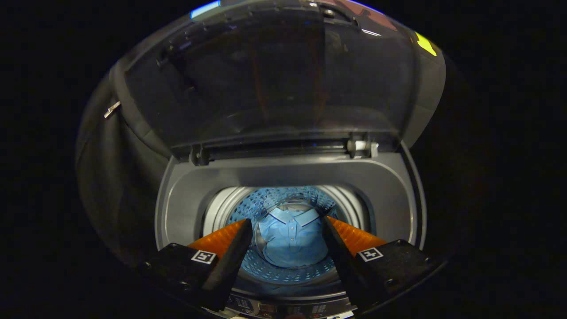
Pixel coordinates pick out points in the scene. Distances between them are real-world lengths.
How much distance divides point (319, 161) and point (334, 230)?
9.5 cm

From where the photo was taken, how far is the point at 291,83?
0.115 m

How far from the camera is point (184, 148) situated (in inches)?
7.66

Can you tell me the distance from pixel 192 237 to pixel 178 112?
0.232 meters

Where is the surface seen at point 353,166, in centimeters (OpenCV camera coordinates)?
(8.5, 0.2, 17.3)

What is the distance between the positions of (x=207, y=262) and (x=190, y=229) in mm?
194

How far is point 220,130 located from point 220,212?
0.189 m

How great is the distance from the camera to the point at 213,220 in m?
0.242

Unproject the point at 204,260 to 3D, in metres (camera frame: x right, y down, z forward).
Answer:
(-0.050, 0.066, 0.058)

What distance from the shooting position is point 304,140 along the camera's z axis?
0.577 ft

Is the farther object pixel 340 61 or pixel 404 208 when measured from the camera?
pixel 404 208

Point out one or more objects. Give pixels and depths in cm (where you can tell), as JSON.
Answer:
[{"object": "light blue collared polo shirt", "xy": [290, 239]}, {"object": "round perforated metal drum", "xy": [248, 204]}, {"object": "grey top-loading washing machine", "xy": [186, 195], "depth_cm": 20.5}]

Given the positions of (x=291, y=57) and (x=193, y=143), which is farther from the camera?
(x=193, y=143)

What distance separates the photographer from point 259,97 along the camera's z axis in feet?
0.425

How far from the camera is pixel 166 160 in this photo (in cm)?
63.8

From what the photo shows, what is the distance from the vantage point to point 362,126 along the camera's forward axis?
152mm

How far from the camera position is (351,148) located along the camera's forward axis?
166mm

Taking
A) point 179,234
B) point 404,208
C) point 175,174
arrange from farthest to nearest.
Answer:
point 175,174
point 179,234
point 404,208
